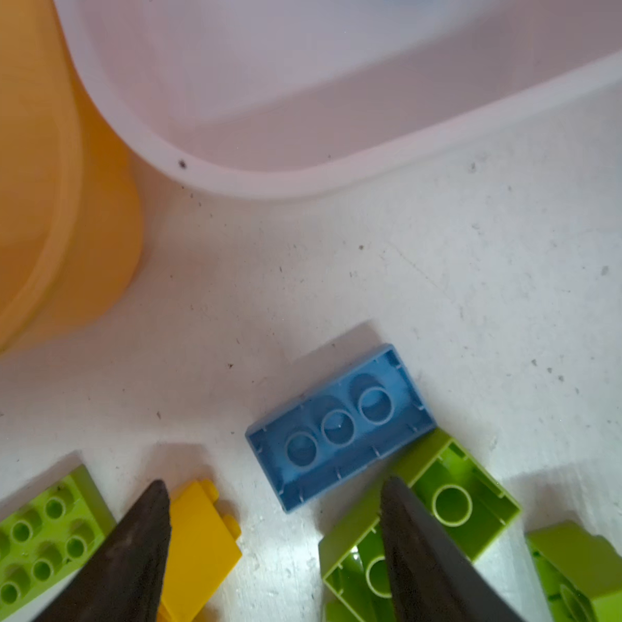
[request] After a 2 centimeters push forward along its pointing axis, is the end effector still shy of the upturned blue brick at (338,428)?
[A] No
[B] Yes
[reply] B
[request] Is the closest approach of the TCP's axis to the upturned blue brick at (338,428) within 5 centimeters?
[A] No
[B] Yes
[reply] B
[request] The legos at (454,500) on the left side of the tool?
[A] Yes
[B] No
[reply] B
[request] How far away from the viewer does the legos at (454,500) sit?
[A] 7 centimeters
[B] 12 centimeters
[C] 20 centimeters
[reply] B
